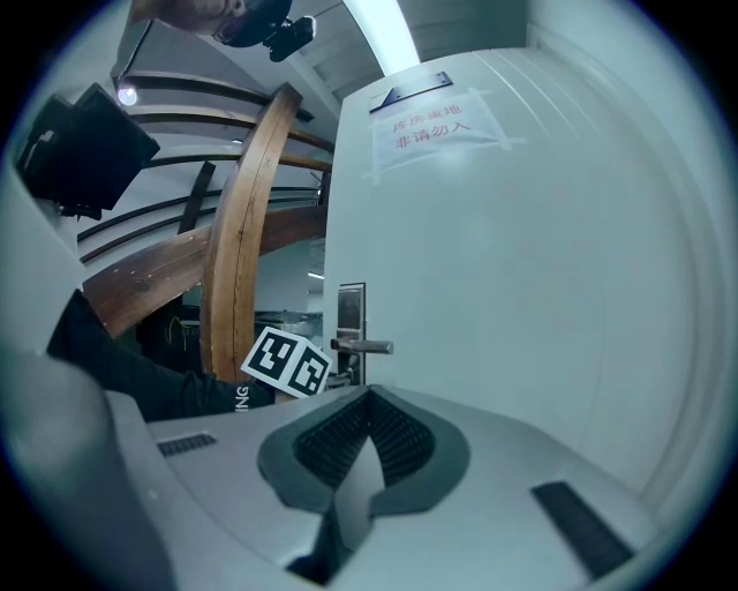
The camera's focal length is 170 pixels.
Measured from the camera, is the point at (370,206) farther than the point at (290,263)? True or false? false
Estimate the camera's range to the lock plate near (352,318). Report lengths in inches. approx. 14.7 inches
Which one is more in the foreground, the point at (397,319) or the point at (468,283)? the point at (468,283)
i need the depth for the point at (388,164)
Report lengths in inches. approx. 14.4 inches
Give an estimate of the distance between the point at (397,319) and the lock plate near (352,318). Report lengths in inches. approx. 4.0 inches
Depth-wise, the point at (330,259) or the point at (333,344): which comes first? the point at (333,344)
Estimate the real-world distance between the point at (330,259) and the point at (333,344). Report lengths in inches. approx. 8.6 inches
